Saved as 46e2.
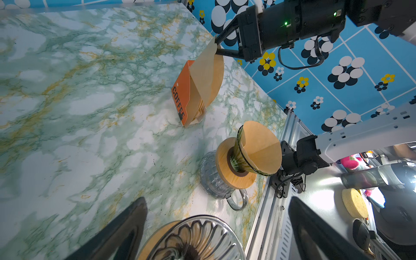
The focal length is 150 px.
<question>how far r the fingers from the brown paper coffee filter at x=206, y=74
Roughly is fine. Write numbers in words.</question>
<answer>Two hundred forty-six millimetres</answer>
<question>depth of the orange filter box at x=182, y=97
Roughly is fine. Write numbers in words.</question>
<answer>Three hundred seventy-four millimetres</answer>
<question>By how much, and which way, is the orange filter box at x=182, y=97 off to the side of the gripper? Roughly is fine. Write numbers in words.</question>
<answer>Left eighty-four millimetres</answer>
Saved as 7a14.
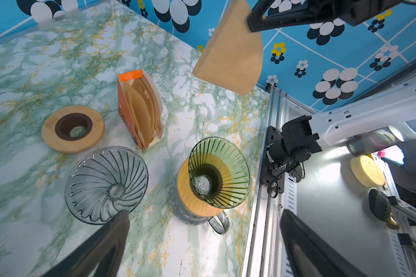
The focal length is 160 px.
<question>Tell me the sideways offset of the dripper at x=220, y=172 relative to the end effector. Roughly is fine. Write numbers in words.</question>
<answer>Right thirty-one millimetres</answer>
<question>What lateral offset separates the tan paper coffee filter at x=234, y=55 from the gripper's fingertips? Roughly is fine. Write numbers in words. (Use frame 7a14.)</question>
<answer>Right thirty-nine millimetres</answer>
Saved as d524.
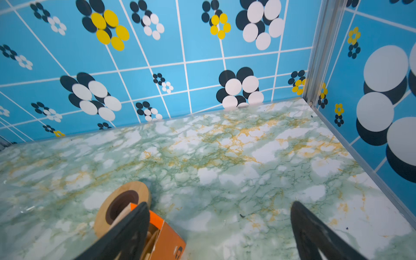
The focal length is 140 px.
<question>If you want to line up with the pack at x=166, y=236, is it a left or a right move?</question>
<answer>Left</answer>
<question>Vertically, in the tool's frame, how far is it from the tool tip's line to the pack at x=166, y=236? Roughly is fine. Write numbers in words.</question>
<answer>Down ninety-four millimetres</answer>
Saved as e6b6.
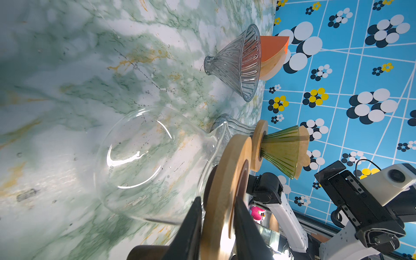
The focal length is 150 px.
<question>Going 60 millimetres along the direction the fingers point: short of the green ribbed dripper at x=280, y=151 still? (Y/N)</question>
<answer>Y</answer>
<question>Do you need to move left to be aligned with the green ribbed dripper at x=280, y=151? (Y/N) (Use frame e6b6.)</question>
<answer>N</answer>
